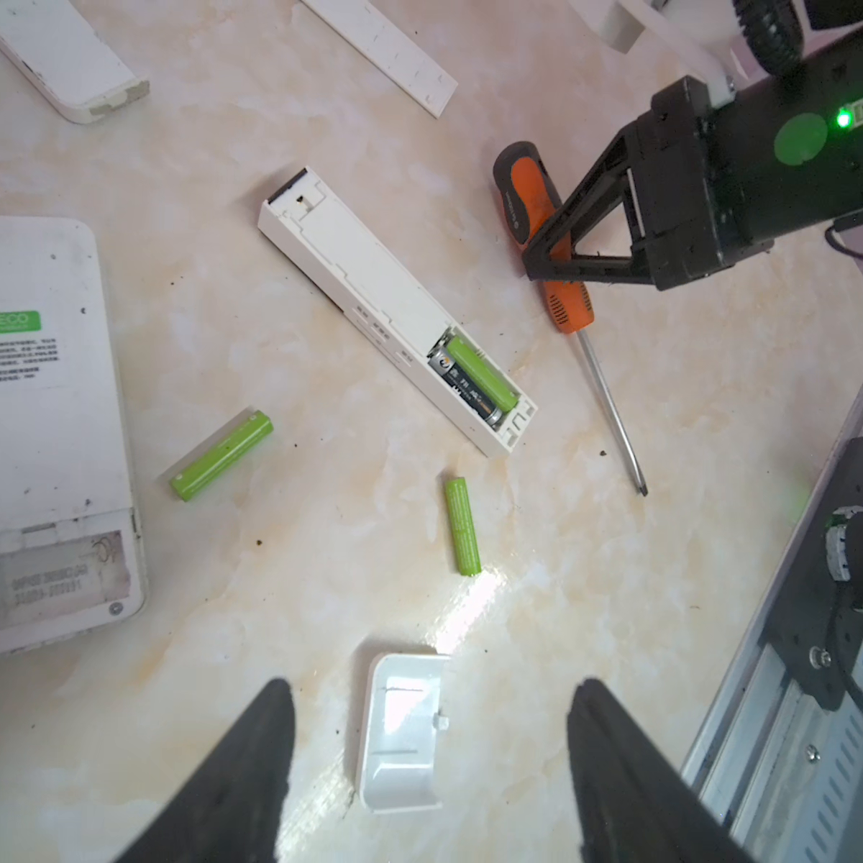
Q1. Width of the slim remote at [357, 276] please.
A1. 3.4 centimetres

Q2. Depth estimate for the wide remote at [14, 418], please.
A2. 15.9 centimetres

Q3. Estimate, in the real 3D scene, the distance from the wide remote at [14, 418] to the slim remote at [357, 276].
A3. 13.3 centimetres

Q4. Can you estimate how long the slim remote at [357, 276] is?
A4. 15.1 centimetres

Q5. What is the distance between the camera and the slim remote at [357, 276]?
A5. 21.4 centimetres

